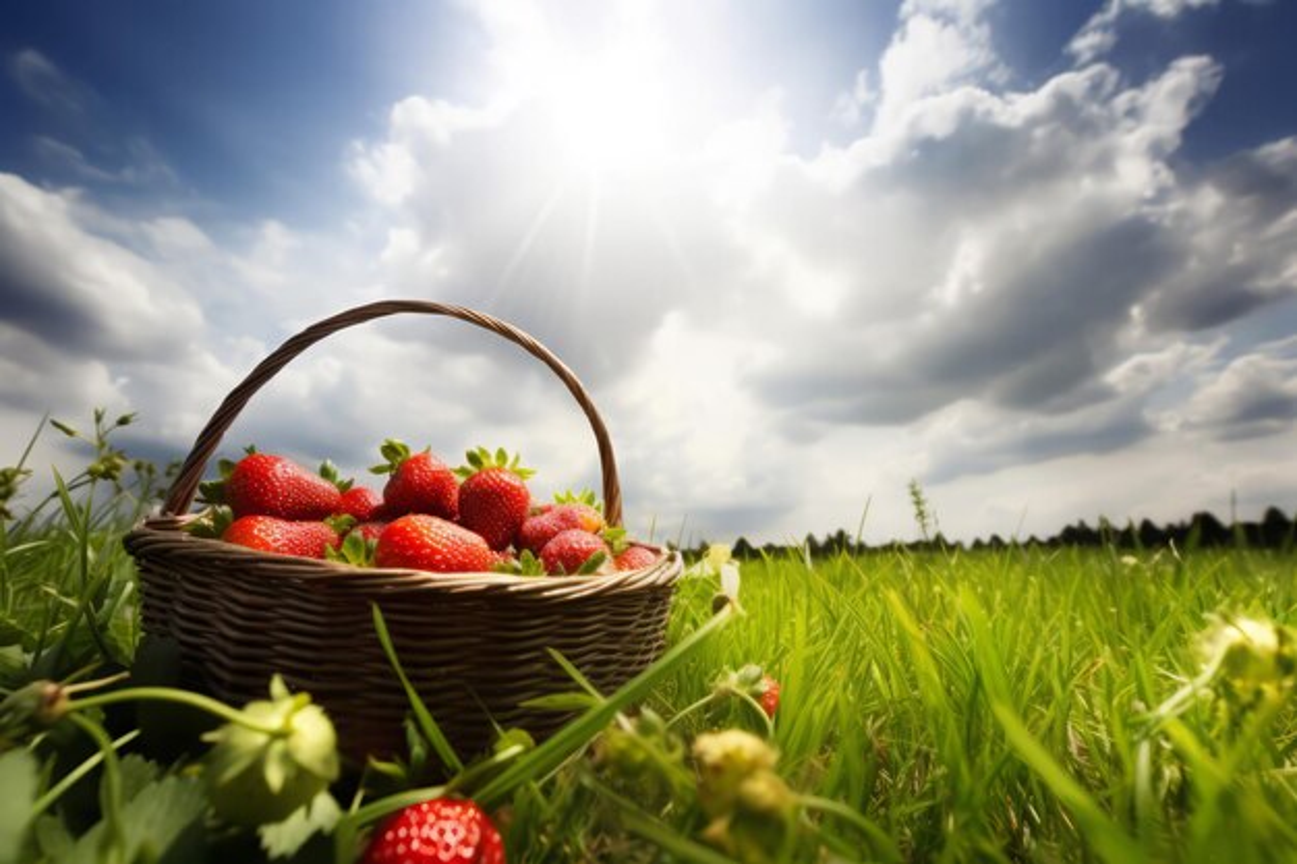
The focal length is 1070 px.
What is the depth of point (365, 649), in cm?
37.1
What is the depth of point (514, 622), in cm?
37.6
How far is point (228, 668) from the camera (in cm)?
39.0
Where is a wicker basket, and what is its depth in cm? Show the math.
Pixel: (417, 608)
Edges: (139, 570), (661, 632)
Apparent size = √((661 − 139)² + (632 − 570)²) = 526 px
Real size ≈ 18.6 cm
Depth = focal length × real size / apparent size = 1070 × 18.6 / 526 = 37.8 cm
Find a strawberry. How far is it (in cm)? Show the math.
Pixel: (274, 490)
Edges: (204, 483), (340, 498)
Apparent size = √((340 − 204)² + (498 − 483)²) = 137 px
Real size ≈ 6.3 cm
Depth = focal length × real size / apparent size = 1070 × 6.3 / 137 = 49.2 cm
